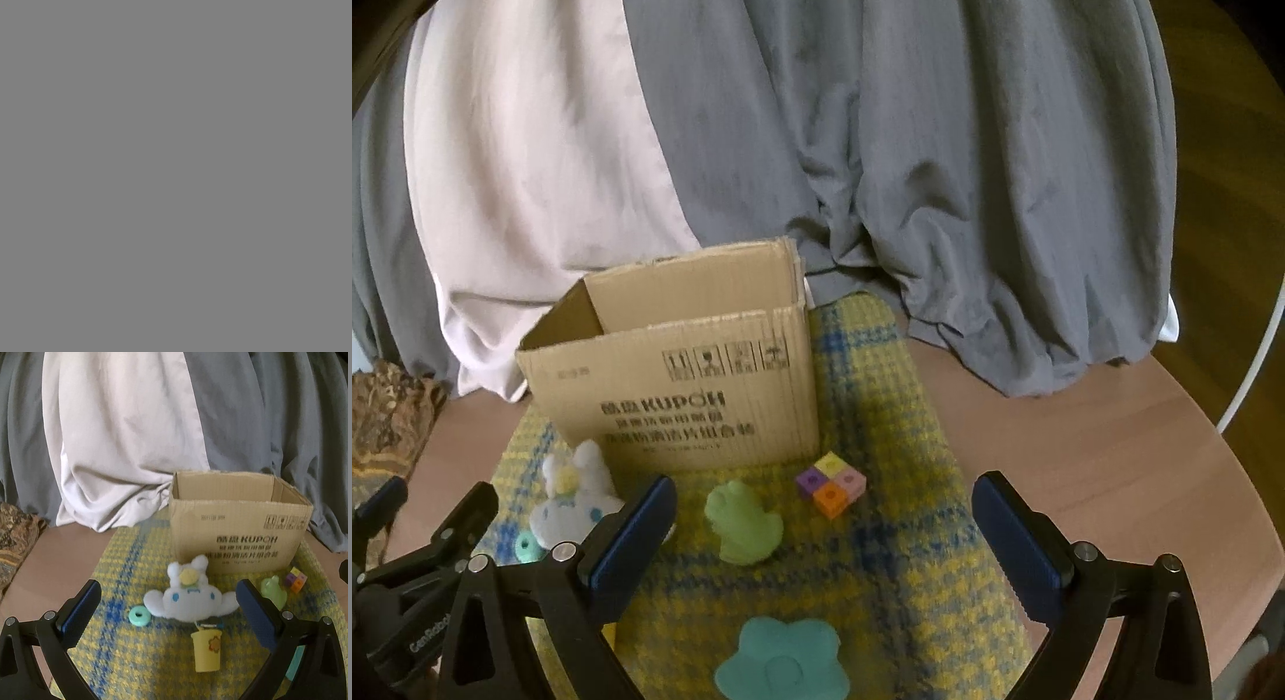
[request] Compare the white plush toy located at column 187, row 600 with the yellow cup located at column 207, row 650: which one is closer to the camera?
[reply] The yellow cup.
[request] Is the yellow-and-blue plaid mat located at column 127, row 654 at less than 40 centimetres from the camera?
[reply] Yes.
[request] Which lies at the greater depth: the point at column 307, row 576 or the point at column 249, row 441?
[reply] The point at column 249, row 441.
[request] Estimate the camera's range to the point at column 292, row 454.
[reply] 32.7 centimetres.
